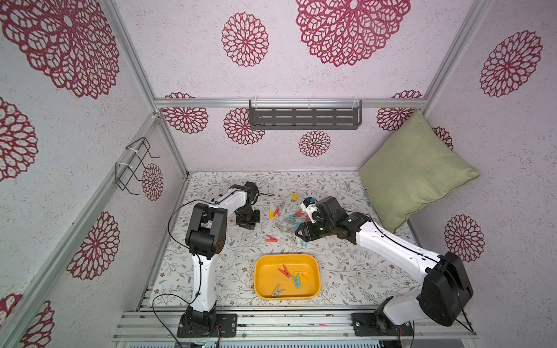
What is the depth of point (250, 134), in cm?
110.4
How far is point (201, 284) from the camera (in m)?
0.616
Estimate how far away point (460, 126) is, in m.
0.806
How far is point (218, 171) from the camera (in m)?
1.263
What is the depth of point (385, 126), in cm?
108.2
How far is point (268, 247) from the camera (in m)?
0.953
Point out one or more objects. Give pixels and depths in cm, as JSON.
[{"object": "grey clothespin in tray", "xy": [277, 293], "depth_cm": 81.7}, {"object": "green square pillow", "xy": [414, 167], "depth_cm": 87.3}, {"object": "red clothespin near tray", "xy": [272, 239], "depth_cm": 96.7}, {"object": "aluminium base rail", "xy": [273, 325], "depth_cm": 76.7}]
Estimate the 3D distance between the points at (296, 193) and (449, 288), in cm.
78.2
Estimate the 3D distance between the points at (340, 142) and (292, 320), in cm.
86.2
